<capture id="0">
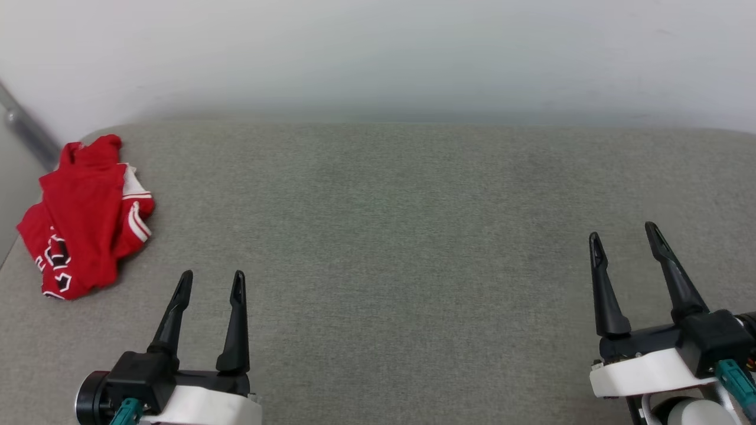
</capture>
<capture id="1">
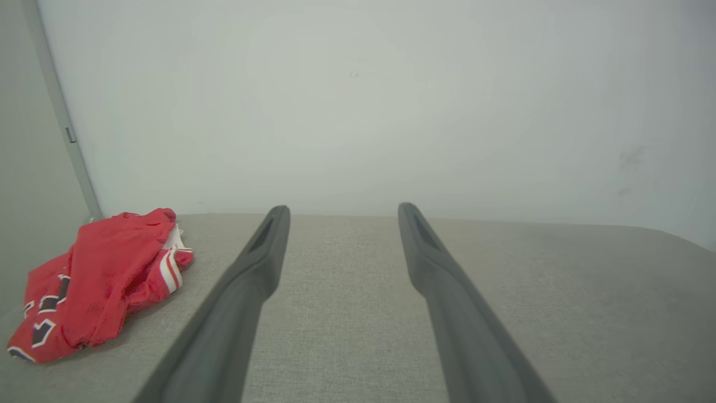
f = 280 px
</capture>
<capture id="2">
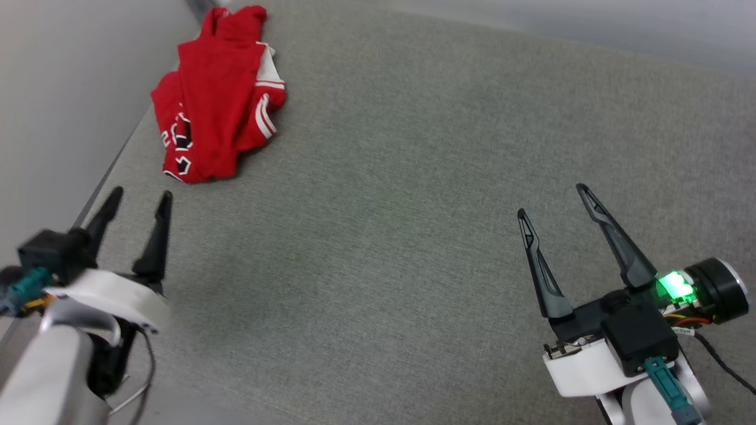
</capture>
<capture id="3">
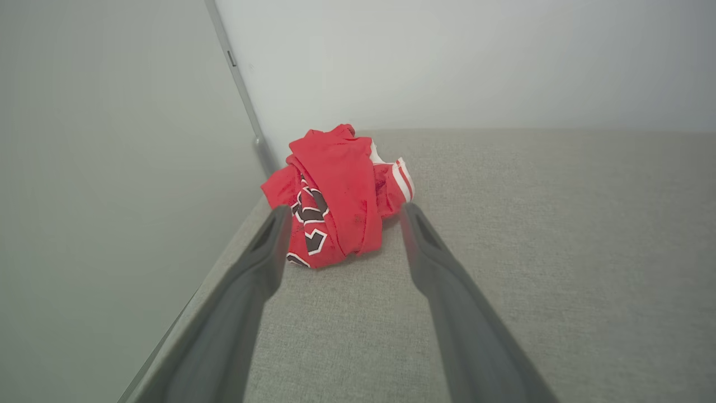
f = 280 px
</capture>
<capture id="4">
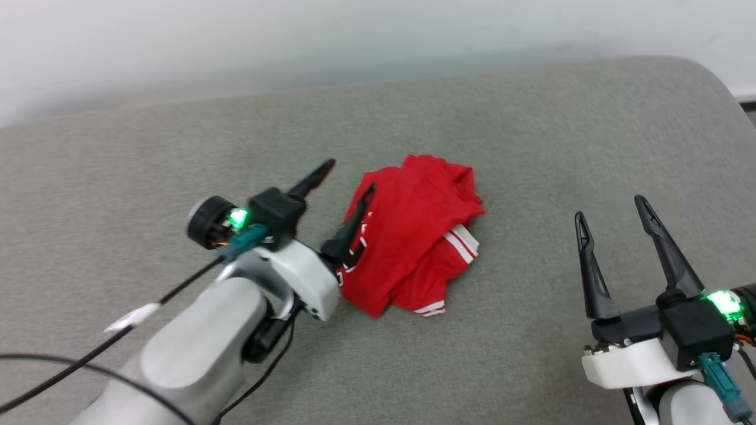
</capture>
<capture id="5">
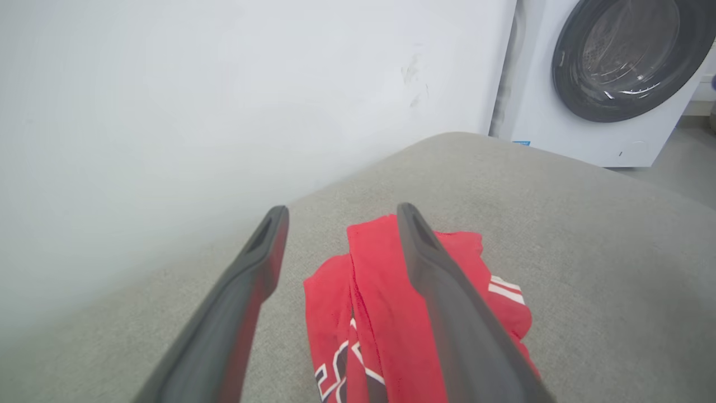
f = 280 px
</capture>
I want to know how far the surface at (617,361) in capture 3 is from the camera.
Close to 16.9 cm.

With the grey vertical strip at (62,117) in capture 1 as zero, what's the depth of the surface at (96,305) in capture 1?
I'd say -34.8 cm.

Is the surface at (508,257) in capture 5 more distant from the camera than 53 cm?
No.

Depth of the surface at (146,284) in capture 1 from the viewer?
Its depth is about 27.7 cm.

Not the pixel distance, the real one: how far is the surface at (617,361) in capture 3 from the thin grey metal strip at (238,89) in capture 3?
It comes to 79.3 cm.

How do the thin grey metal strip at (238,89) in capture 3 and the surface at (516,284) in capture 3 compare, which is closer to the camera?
I'd say the surface at (516,284) in capture 3.

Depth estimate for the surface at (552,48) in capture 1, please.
It's 58.0 cm away.

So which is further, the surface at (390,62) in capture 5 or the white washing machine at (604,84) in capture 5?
The white washing machine at (604,84) in capture 5, it's more distant.

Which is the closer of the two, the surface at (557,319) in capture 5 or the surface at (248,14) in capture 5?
Pretty sure it's the surface at (557,319) in capture 5.

